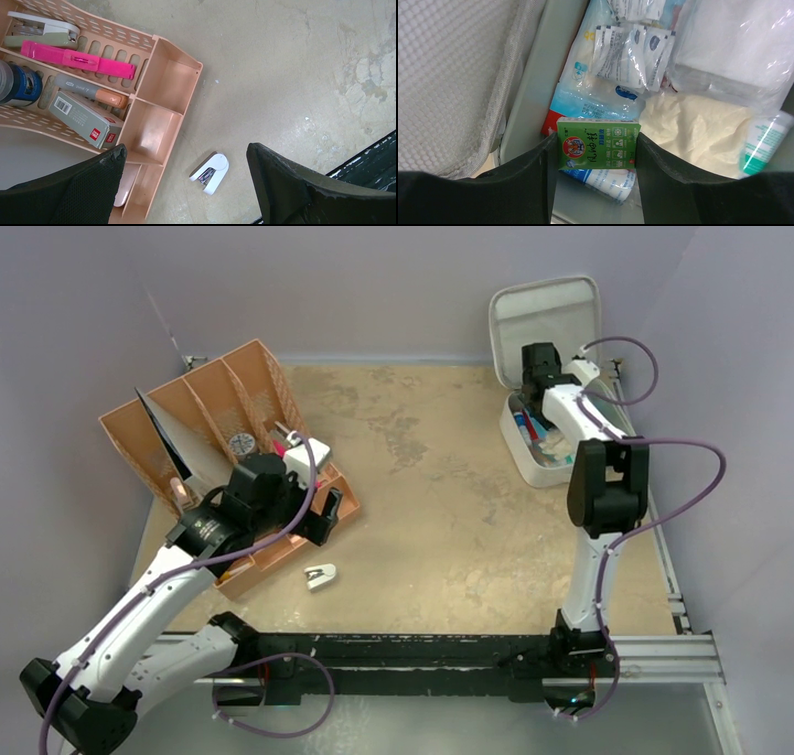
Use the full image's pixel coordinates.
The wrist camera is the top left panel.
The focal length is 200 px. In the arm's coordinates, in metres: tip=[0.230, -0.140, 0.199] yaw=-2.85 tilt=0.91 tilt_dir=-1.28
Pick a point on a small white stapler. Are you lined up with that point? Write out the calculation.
Small white stapler: at (211, 173)
Going straight down, the gripper lands at: (196, 138)
Gap right in the image: about 0.025 m
Gap up in the image: about -0.053 m
Image right, in the arm's axes = (cos(yaw), sin(yaw)) = (cos(-2.85), sin(-2.85)) = (-0.958, -0.287)
Image up, in the arm's axes = (-sin(yaw), cos(yaw)) = (0.287, -0.958)
Move = gap right * image right + gap up * image up = 0.025 * (-0.958, -0.287) + (-0.053) * (0.287, -0.958) = (-0.039, 0.044) m
Goal = tip + move = (0.230, -0.140) + (-0.039, 0.044) = (0.191, -0.096) m
Distance to move = sqrt((-0.039)^2 + 0.044^2) = 0.059 m
Lined up (within 0.02 m)? 0.059 >= 0.02, so no
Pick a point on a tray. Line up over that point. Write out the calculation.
Tray: at (163, 84)
Going straight down, the gripper lands at: (196, 138)
Gap right in the image: about -0.055 m
Gap up in the image: about 0.089 m
Image right, in the arm's axes = (cos(yaw), sin(yaw)) = (cos(-2.85), sin(-2.85)) = (-0.958, -0.287)
Image up, in the arm's axes = (-sin(yaw), cos(yaw)) = (0.287, -0.958)
Move = gap right * image right + gap up * image up = -0.055 * (-0.958, -0.287) + 0.089 * (0.287, -0.958) = (0.078, -0.069) m
Goal = tip + move = (0.230, -0.140) + (0.078, -0.069) = (0.308, -0.209) m
Distance to move = sqrt(0.078^2 + (-0.069)^2) = 0.104 m
Already lined up (within 0.02 m)? 0.104 >= 0.02, so no
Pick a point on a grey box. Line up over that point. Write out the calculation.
Grey box: at (84, 119)
Going straight down, the gripper lands at: (196, 138)
Gap right in the image: about -0.143 m
Gap up in the image: about 0.026 m
Image right, in the arm's axes = (cos(yaw), sin(yaw)) = (cos(-2.85), sin(-2.85)) = (-0.958, -0.287)
Image up, in the arm's axes = (-sin(yaw), cos(yaw)) = (0.287, -0.958)
Move = gap right * image right + gap up * image up = -0.143 * (-0.958, -0.287) + 0.026 * (0.287, -0.958) = (0.144, 0.016) m
Goal = tip + move = (0.230, -0.140) + (0.144, 0.016) = (0.374, -0.124) m
Distance to move = sqrt(0.144^2 + 0.016^2) = 0.145 m
Already lined up (within 0.02 m)? 0.145 >= 0.02, so no
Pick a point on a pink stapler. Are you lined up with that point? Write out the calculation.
Pink stapler: at (79, 60)
Going straight down, the gripper lands at: (196, 138)
Gap right in the image: about -0.177 m
Gap up in the image: about 0.119 m
Image right, in the arm's axes = (cos(yaw), sin(yaw)) = (cos(-2.85), sin(-2.85)) = (-0.958, -0.287)
Image up, in the arm's axes = (-sin(yaw), cos(yaw)) = (0.287, -0.958)
Move = gap right * image right + gap up * image up = -0.177 * (-0.958, -0.287) + 0.119 * (0.287, -0.958) = (0.204, -0.063) m
Goal = tip + move = (0.230, -0.140) + (0.204, -0.063) = (0.434, -0.203) m
Distance to move = sqrt(0.204^2 + (-0.063)^2) = 0.214 m
Lined up (within 0.02 m)? 0.214 >= 0.02, so no
